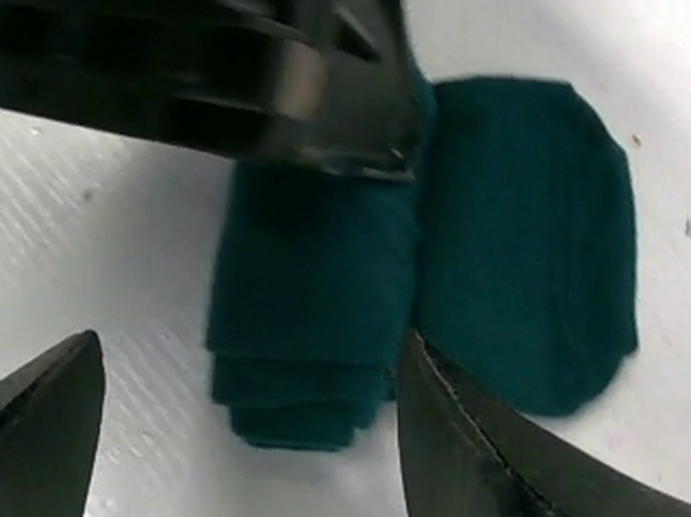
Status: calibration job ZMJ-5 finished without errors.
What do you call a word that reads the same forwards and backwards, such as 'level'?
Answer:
A word that reads the same in both directions is called a palindrome.
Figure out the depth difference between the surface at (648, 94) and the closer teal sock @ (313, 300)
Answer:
about 5.5 cm
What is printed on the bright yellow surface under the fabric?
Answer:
The surface under the fabric isn't yellow but whitish, and no printing can be seen on it.
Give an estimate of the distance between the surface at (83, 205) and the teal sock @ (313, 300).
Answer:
about 7.4 cm
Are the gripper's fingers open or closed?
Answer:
The gripper is open, with a wide gap between its two fingers.
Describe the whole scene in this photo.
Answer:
Dark teal folded fabric lies on a whitish surface with a few small specks on it. Dark gripper fingers come in from the bottom of the view, and a blurry dark mechanical part covers some of the top.
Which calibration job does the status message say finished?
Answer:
Job ZMJ-5
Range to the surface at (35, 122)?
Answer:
about 21.7 cm
